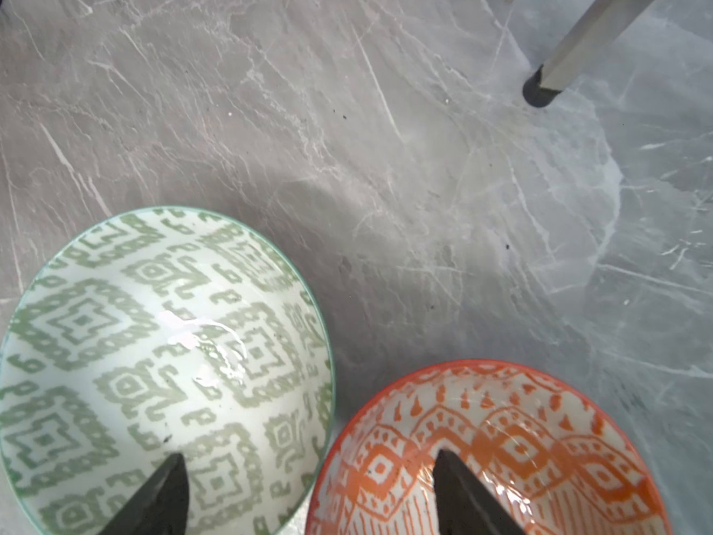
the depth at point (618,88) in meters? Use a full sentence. In this image, the depth of point (618,88) is roughly 0.208 m.
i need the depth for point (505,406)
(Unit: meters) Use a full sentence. Measured from the camera, point (505,406) is 0.159 m away.
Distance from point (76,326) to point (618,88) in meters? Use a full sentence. Point (76,326) lies at a distance from point (618,88) of about 0.282 m.
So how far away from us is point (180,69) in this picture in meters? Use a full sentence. Measured from the camera, point (180,69) is 0.186 m away.
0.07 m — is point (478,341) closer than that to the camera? No.
